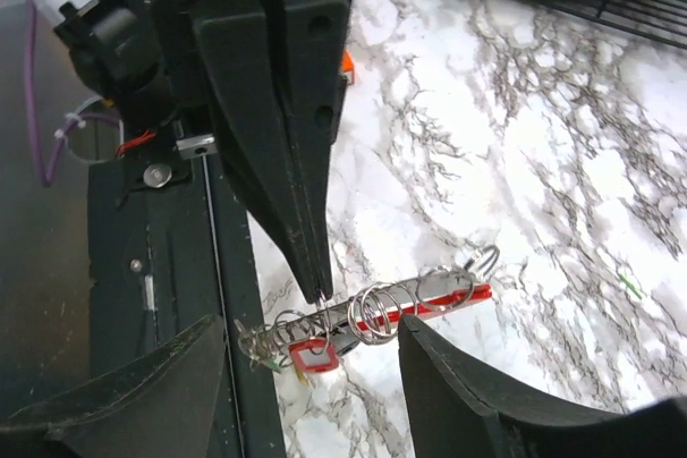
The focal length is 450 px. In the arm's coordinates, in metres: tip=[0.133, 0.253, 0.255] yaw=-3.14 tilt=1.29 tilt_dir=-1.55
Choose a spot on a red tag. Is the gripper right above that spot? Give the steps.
Red tag: at (310, 356)
Where the gripper would land: (324, 368)
Offset right in the picture ≈ -0.007 m
Offset up in the picture ≈ 0.005 m
Picture right, in the arm's axes = (cos(yaw), sin(yaw)) = (cos(-3.14), sin(-3.14)) = (-1.000, -0.002)
Picture up, in the arm's axes = (-sin(yaw), cos(yaw)) = (0.002, -1.000)
Move = offset right × picture right + offset up × picture up = -0.007 × (-1.000, -0.002) + 0.005 × (0.002, -1.000) = (0.007, -0.005) m
Goal = tip + move = (0.133, 0.253) + (0.007, -0.005) = (0.140, 0.248) m
Length of the move = √(0.007² + (-0.005)²) = 0.009 m
Lined up (within 0.02 m)? 0.009 < 0.02, so yes
